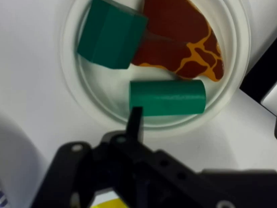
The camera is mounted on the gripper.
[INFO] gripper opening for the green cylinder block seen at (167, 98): 30mm
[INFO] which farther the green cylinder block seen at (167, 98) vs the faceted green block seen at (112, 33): the green cylinder block
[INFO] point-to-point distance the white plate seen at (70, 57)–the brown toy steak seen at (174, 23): 85mm
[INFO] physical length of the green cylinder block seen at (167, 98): 64mm
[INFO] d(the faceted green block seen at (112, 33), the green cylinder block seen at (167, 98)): 69mm
